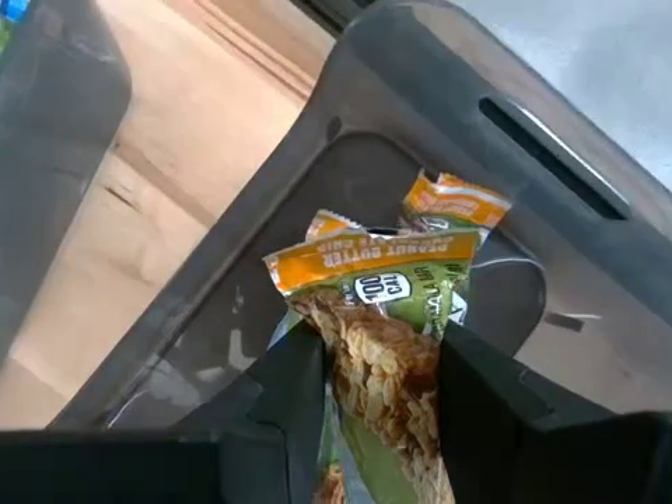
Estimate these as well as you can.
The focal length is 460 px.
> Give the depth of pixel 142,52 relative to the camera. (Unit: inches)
7.1 inches
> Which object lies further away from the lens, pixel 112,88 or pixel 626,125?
pixel 626,125
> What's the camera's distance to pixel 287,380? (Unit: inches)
2.8 inches
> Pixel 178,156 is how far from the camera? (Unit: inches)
7.2 inches
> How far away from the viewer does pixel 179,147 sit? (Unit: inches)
7.2 inches
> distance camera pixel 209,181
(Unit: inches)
7.3 inches
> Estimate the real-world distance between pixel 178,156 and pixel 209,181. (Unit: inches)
0.6 inches
